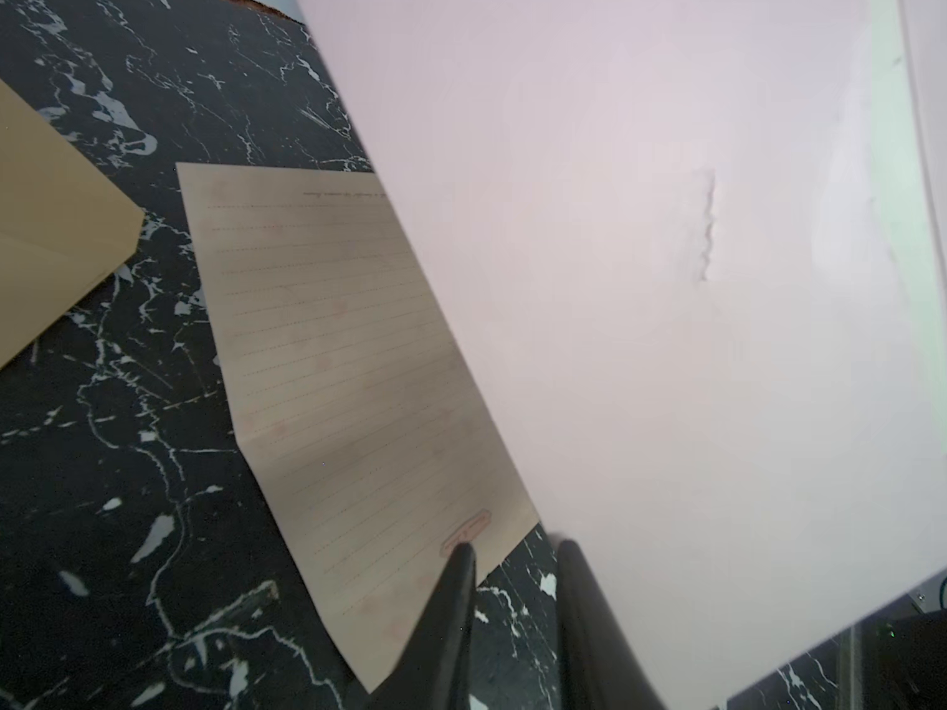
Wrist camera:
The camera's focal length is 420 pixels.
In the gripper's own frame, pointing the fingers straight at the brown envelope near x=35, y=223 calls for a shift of 20.1 cm left and 4.6 cm up.
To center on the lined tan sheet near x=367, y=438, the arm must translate left.
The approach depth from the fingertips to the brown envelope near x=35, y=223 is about 11.1 cm.
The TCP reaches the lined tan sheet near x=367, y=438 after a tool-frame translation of 7.4 cm left, 5.0 cm down and 9.7 cm forward.
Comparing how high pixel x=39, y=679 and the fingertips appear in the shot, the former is lower.
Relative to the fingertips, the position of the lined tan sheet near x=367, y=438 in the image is higher.
